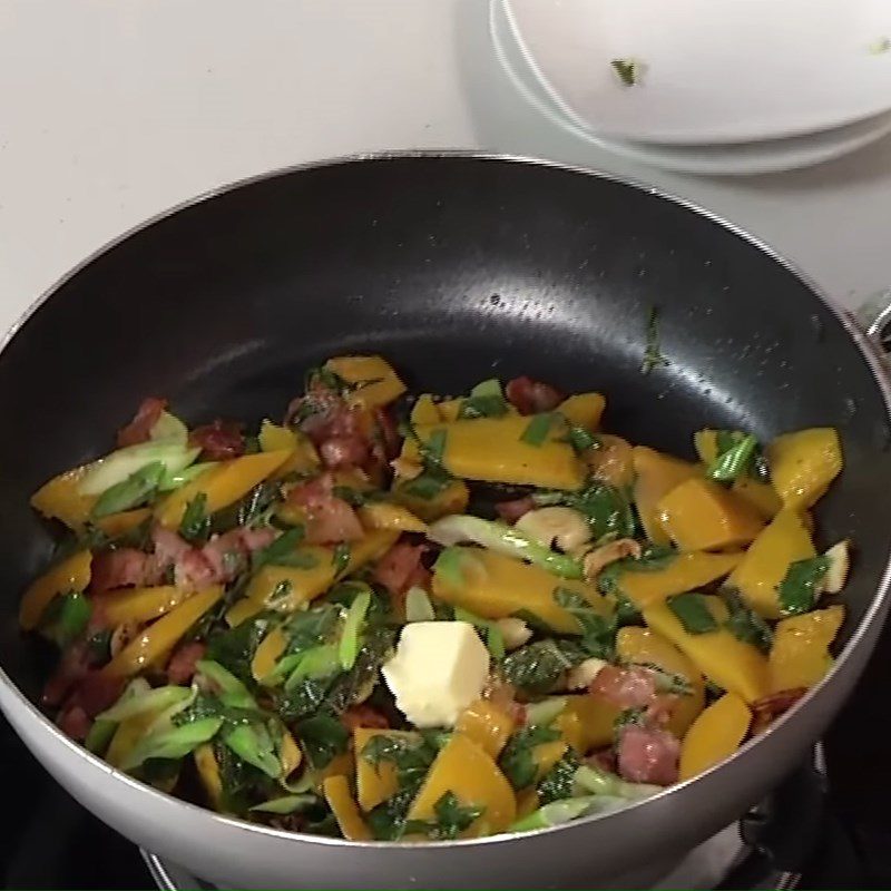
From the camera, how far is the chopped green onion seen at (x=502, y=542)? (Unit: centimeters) 64.1 centimeters.
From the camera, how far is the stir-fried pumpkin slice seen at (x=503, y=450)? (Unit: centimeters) 65.7 centimeters.
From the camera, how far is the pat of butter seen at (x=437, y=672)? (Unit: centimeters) 58.4 centimeters.
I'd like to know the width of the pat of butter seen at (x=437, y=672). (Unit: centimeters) Approximately 3.3 centimeters.
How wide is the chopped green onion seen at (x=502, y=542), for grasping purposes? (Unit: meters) 0.009 meters, roughly.
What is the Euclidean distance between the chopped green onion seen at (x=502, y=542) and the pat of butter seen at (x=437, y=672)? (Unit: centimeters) About 7.0 centimeters apart.
